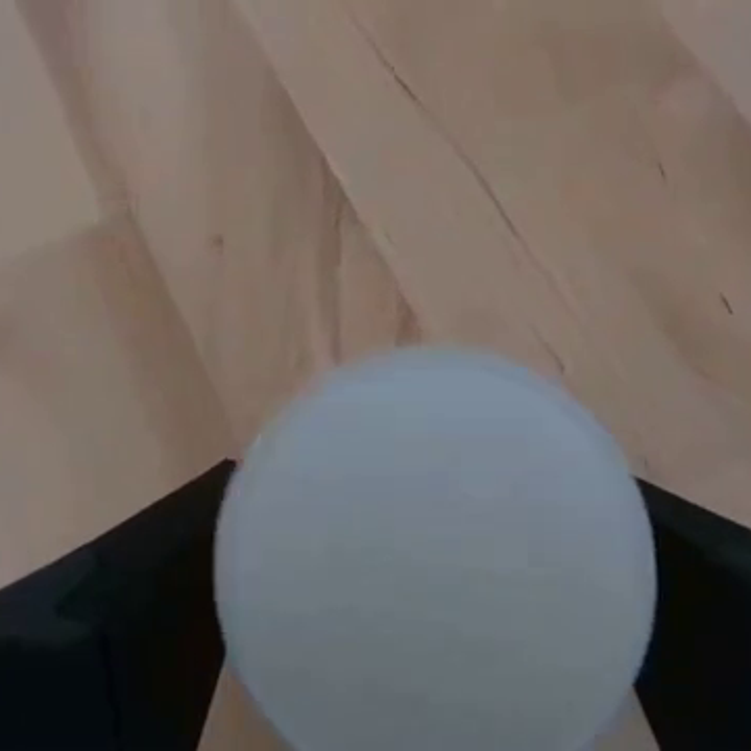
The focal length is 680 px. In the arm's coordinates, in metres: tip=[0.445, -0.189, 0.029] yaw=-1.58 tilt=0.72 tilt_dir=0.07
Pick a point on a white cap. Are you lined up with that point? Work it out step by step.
White cap: at (437, 587)
Going straight down, the gripper lands at: (427, 499)
Error right in the image: about 0.000 m
Error up in the image: about -0.016 m
Image right, in the arm's axes = (cos(yaw), sin(yaw)) = (cos(-1.58), sin(-1.58)) = (-0.009, -1.000)
Image up, in the arm's axes = (-sin(yaw), cos(yaw)) = (1.000, -0.009)
Move = error right * image right + error up * image up = 0.000 * (-0.009, -1.000) + (-0.016) * (1.000, -0.009) = (-0.016, 0.000) m
Target = tip + move = (0.445, -0.189) + (-0.016, 0.000) = (0.429, -0.189) m
Length of the move = sqrt((-0.016)^2 + 0.000^2) = 0.016 m
Lined up (within 0.02 m)? 0.016 < 0.02, so yes
